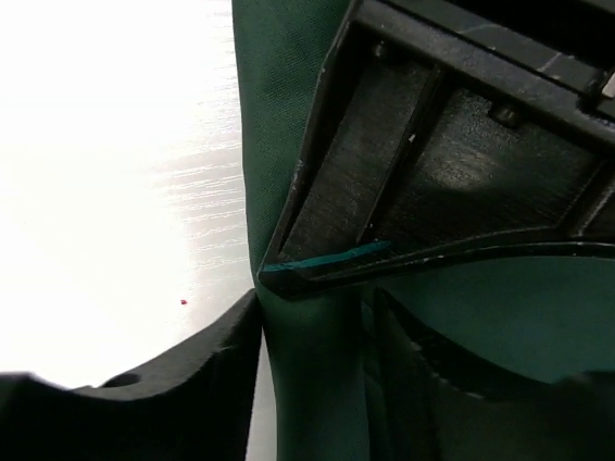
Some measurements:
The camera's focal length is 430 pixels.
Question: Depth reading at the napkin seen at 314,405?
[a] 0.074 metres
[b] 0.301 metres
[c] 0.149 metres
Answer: c

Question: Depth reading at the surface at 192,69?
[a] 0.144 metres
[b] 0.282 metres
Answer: a

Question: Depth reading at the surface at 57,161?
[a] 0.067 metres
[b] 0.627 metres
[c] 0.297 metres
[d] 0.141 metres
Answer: d

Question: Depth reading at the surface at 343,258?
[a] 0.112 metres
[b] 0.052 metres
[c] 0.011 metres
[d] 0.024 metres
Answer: a

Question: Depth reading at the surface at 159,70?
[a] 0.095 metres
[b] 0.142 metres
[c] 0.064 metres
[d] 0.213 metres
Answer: b

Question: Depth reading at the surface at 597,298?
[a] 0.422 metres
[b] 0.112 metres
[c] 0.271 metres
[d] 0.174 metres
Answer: d

